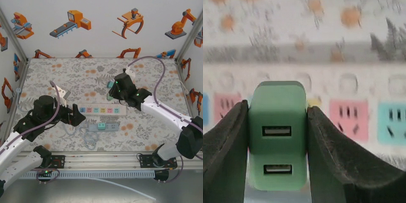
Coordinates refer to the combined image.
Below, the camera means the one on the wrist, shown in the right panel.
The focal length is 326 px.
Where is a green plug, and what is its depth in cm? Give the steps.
Position in the image: (278, 141)
Edges: (277, 81), (277, 190)
Span in pixels = 190 - 81 = 109 px
Physical span ≈ 5.0 cm
Distance from the camera = focal length · physical span / span in pixels = 326 · 5.0 / 109 = 15.0 cm
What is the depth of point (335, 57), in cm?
31.3
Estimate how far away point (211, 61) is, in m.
0.377
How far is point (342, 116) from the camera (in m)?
0.283
